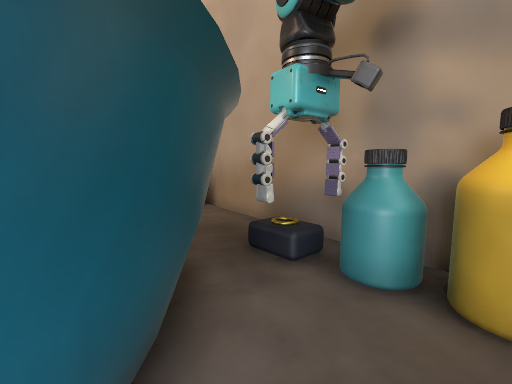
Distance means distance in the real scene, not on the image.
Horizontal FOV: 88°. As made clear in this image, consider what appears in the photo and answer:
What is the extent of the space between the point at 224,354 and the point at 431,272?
280 mm

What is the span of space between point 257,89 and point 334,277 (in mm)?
468

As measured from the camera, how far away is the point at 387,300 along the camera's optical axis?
10.24 inches

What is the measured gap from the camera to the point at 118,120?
68 millimetres

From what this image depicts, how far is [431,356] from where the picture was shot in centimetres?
18.5

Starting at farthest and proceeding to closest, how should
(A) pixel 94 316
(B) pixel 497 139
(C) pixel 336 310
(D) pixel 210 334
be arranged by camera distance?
(B) pixel 497 139
(C) pixel 336 310
(D) pixel 210 334
(A) pixel 94 316

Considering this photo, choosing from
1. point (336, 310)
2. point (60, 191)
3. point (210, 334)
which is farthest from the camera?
point (336, 310)

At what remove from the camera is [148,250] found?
3.94 inches

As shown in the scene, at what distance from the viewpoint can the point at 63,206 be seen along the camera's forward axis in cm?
5.9

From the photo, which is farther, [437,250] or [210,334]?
[437,250]

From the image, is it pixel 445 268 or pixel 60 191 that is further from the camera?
pixel 445 268

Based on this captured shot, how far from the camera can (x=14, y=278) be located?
0.177 feet

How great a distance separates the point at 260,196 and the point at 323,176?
0.205 meters

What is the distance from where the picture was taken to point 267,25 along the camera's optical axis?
578mm

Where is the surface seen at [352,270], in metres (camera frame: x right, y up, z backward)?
(0.109, -0.088, -0.297)

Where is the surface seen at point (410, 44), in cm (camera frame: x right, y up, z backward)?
(20.4, 19.5, -34.9)

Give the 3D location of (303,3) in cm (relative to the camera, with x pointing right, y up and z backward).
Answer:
(5.5, 21.7, -30.3)

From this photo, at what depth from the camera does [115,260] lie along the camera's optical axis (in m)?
0.082

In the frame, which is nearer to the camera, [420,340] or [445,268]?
[420,340]

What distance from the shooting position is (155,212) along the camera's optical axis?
3.84 inches

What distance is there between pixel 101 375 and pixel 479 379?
0.214m

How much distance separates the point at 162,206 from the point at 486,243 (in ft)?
0.796

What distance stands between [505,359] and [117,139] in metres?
0.270
